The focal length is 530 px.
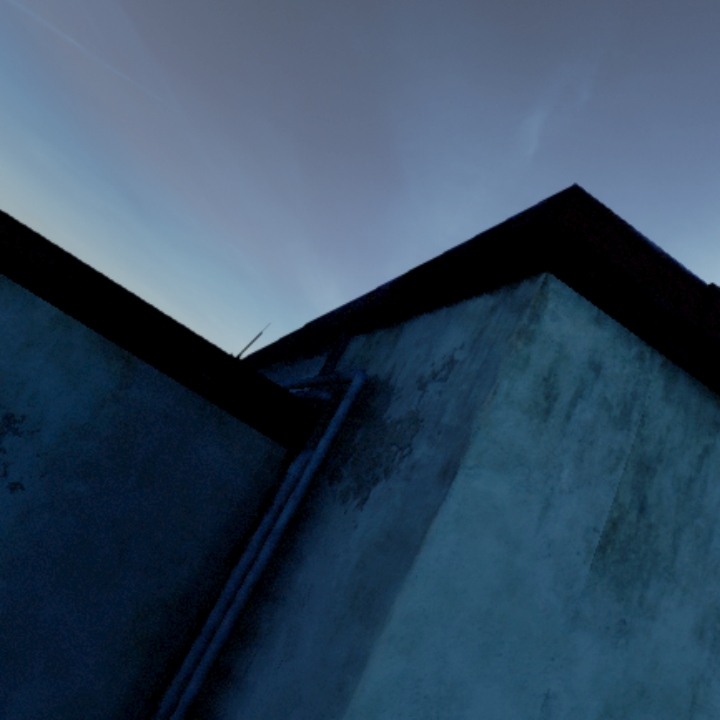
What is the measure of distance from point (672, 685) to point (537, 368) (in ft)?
3.24

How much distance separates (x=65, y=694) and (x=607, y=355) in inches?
109

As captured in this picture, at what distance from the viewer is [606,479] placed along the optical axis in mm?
1737

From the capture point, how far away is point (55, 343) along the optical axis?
259cm

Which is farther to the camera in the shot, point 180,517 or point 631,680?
point 180,517

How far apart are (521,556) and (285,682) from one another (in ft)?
2.70

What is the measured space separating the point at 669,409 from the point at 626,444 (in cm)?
22

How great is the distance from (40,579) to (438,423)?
6.82 ft

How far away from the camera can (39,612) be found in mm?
2505

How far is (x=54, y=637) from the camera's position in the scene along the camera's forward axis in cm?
252

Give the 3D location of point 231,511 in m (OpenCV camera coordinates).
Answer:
(-0.69, 0.79, 2.86)

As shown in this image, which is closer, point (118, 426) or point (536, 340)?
point (536, 340)

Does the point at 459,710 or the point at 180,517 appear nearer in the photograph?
the point at 459,710

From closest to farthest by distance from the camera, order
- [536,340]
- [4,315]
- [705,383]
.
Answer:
1. [536,340]
2. [705,383]
3. [4,315]

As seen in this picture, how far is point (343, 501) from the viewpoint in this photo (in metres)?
2.11

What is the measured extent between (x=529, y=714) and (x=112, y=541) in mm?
1984

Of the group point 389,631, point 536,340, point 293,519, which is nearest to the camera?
point 389,631

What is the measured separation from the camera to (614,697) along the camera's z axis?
5.50 feet

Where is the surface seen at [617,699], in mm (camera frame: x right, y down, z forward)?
(709, 936, 1679)

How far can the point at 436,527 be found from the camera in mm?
1517

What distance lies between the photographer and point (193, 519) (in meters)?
2.79

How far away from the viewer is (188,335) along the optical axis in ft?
9.05

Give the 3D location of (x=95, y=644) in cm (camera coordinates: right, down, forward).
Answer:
(-127, 134, 259)
